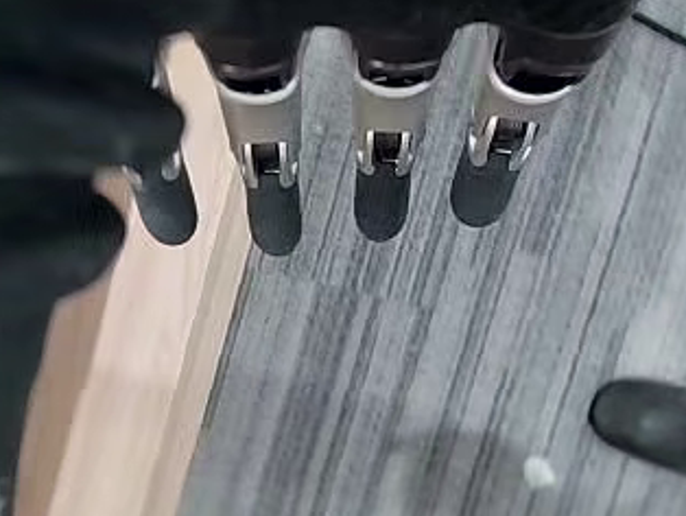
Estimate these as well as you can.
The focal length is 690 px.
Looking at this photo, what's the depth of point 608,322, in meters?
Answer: approx. 0.630m
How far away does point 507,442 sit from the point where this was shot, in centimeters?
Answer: approx. 62.3cm
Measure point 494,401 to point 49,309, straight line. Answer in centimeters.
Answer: approx. 61.5cm
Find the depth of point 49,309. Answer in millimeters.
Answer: approx. 56mm
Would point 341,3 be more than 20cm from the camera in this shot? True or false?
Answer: false
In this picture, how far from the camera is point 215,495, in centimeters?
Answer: approx. 67.8cm
